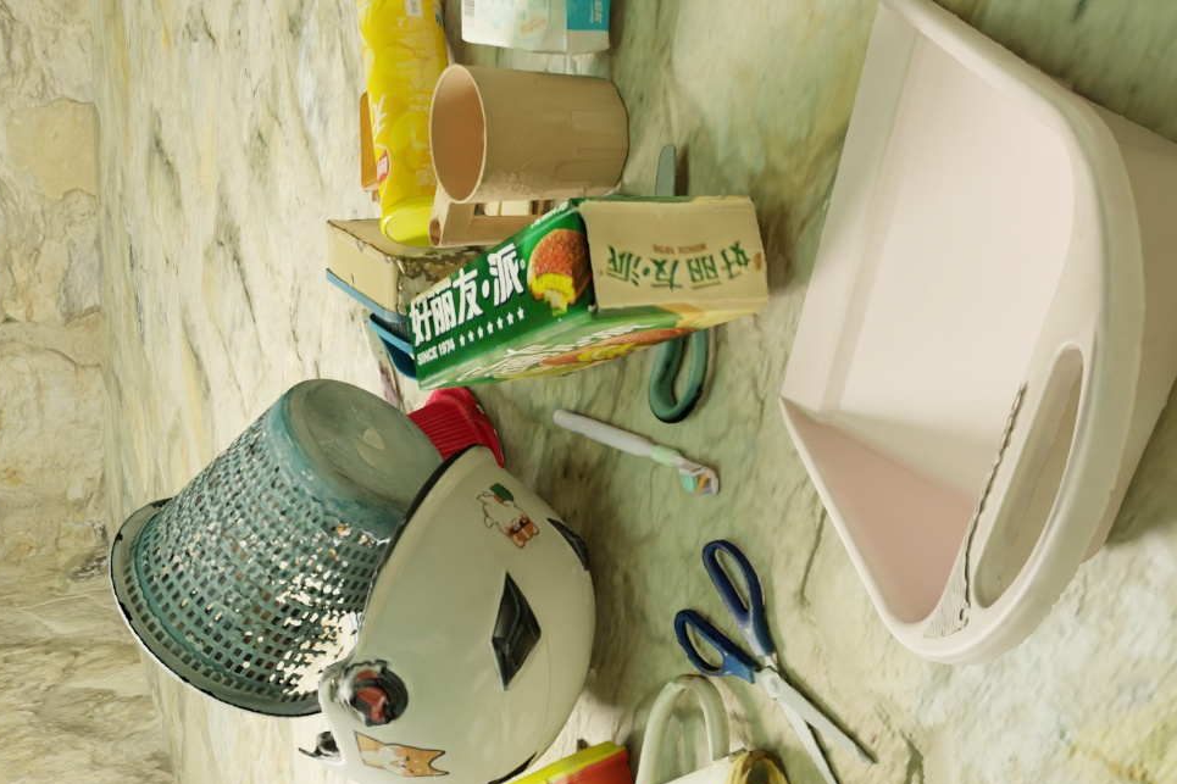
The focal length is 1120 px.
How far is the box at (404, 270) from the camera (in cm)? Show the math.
Edge pixels: (329, 221), (471, 260)
Actual size parallel to the image plane ≈ 12.7 cm
Size in pixels = sqrt((471 - 329)^2 + (260 - 221)^2) = 147 px
Distance = focal length * actual size / size in pixels = 1120 * 12.7 / 147 = 96.8 cm
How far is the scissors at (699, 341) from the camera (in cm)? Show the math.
Edge pixels: (676, 149), (667, 424)
Actual size parallel to the image plane ≈ 17.6 cm
Size in pixels = sqrt((676 - 667)^2 + (424 - 149)^2) = 275 px
Distance = focal length * actual size / size in pixels = 1120 * 17.6 / 275 = 71.7 cm
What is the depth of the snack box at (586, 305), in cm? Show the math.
Edge pixels: (410, 337), (761, 231)
Actual size parallel to the image plane ≈ 21.5 cm
Size in pixels = sqrt((761 - 410)^2 + (337 - 231)^2) = 367 px
Distance = focal length * actual size / size in pixels = 1120 * 21.5 / 367 = 65.6 cm
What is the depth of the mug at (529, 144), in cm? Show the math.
Edge pixels: (431, 151), (629, 151)
Actual size parallel to the image plane ≈ 12.9 cm
Size in pixels = 629 - 431 = 198 px
Distance = focal length * actual size / size in pixels = 1120 * 12.9 / 198 = 73.0 cm
